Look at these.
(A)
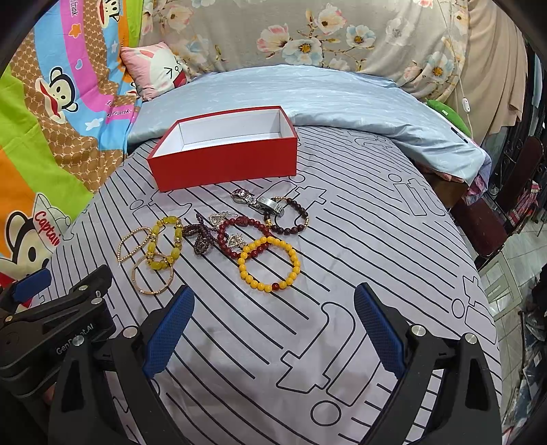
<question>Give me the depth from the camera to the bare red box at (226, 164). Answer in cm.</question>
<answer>29.4 centimeters.</answer>
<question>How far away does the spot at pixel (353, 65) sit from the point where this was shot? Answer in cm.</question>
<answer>89.1 centimeters.</answer>
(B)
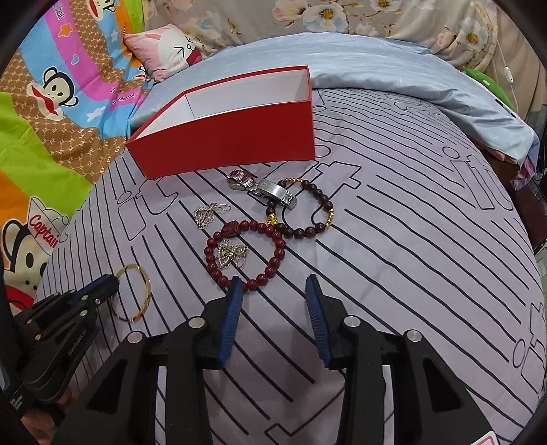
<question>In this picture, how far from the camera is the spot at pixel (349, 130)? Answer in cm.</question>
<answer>23.3 centimeters.</answer>
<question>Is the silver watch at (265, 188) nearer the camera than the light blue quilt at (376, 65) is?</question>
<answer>Yep.</answer>
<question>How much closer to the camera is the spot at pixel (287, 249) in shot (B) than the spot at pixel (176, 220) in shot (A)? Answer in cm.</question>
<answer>10.8 centimeters.</answer>
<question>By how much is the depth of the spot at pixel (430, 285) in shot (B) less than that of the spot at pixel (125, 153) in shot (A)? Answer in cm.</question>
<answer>32.7 centimeters.</answer>
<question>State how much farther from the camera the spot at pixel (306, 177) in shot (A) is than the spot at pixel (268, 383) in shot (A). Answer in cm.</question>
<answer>18.0 centimeters.</answer>
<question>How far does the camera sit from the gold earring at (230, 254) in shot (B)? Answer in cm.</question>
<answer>16.3 centimeters.</answer>
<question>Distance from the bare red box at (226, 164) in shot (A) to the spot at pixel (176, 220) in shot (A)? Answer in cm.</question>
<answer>10.7 centimeters.</answer>
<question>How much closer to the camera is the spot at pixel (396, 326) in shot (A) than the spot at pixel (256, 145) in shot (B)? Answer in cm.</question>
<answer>13.1 centimeters.</answer>
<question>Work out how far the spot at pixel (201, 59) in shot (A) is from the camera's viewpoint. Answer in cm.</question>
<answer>86.3 centimeters.</answer>
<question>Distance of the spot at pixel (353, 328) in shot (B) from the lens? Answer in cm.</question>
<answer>7.1 centimeters.</answer>
